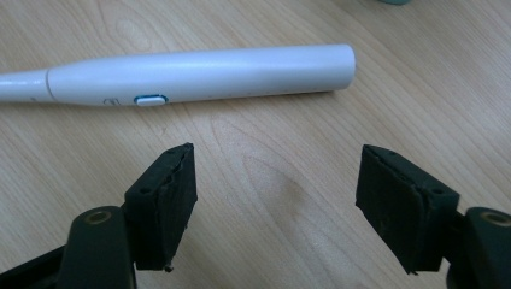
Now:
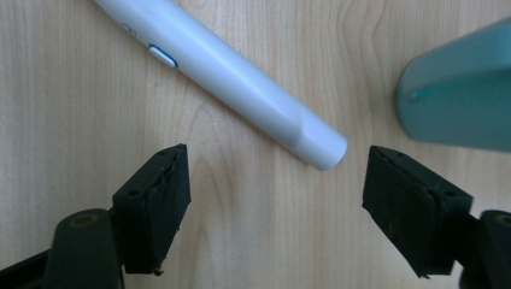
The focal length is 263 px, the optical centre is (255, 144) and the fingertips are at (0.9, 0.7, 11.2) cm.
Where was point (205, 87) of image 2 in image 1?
[201, 97]
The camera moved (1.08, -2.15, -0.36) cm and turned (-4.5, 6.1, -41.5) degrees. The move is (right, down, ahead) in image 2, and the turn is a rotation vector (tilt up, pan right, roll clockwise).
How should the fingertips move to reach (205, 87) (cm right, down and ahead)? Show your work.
In image 1: (201, 97)
Lens distortion: small
With the camera's turn undone = (201, 97) rotated by (4.5, -6.1, 41.5) degrees = (227, 41)
Parallax in y = 41 - 87 = -46 px
Pixels from centre = 41 - 144 = -103 px
Depth = (focal length * move down - pixels from centre * move ahead) / parallax = (263 * (-2.15) - (-103) * (-0.36)) / (-46) = (-565.45 - 37.08) / (-46) = -602.53 / (-46) = 13.1 cm
Right of the camera = (x - centre x) * depth / focal length = (205 - 255) * 13.1 / 263 = -2.5 cm
Down from the camera = (y - centre y) * depth / focal length = (87 - 144) * 13.1 / 263 = -2.8 cm
From the fingertips = (right, down, depth) - fingertips = (-2.5, -2.8, 13.1) - (0.9, 0.7, 11.2) = (-3.4, -3.5, 1.9) cm
Between the fingers? no
